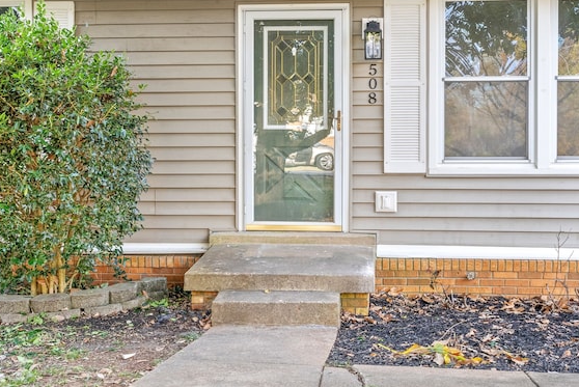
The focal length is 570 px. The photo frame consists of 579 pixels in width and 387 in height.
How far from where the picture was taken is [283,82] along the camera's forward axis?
4850 millimetres

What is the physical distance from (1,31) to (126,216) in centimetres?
151

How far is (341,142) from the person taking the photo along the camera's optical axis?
476 centimetres

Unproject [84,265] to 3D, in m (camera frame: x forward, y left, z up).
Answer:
(4.27, 1.51, -0.53)

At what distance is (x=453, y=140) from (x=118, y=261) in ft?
9.50

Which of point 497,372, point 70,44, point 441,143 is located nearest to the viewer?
point 497,372

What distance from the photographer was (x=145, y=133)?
4818 millimetres

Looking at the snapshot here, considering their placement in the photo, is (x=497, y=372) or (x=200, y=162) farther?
(x=200, y=162)

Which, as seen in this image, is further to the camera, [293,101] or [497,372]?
[293,101]

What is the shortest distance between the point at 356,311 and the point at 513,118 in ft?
6.91

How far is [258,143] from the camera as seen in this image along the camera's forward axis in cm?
489

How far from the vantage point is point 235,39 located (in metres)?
4.78

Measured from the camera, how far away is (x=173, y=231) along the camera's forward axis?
4.92m

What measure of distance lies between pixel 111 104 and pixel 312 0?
183 cm

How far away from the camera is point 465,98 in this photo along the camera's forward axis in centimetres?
471

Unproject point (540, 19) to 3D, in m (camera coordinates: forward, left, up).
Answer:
(4.54, -2.00, 1.39)

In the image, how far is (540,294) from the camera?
4.64 m

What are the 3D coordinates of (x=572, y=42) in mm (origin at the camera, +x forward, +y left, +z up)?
(4605, -2286, 1225)

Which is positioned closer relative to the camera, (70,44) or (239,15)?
(70,44)

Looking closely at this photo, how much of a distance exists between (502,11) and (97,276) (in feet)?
13.3

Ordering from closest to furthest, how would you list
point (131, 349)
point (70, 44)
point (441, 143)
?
point (131, 349) < point (70, 44) < point (441, 143)

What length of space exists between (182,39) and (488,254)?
3100mm

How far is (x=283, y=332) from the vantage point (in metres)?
3.53
